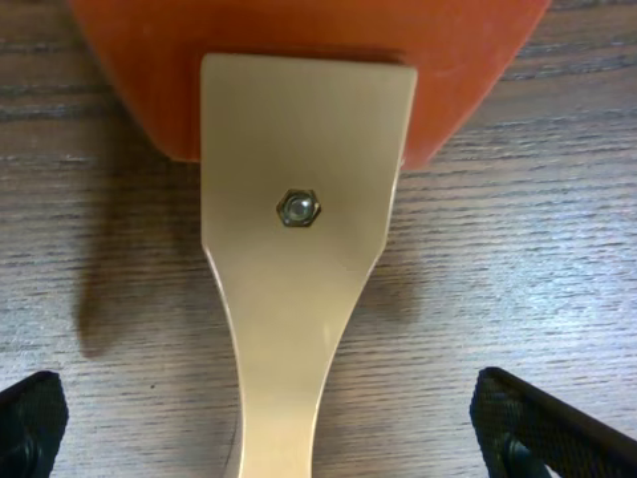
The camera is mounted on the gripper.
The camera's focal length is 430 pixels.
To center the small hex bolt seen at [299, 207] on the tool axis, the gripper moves 1 cm to the right and 4 cm up.
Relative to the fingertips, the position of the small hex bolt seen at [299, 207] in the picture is higher.
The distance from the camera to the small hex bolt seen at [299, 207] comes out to 7 cm.
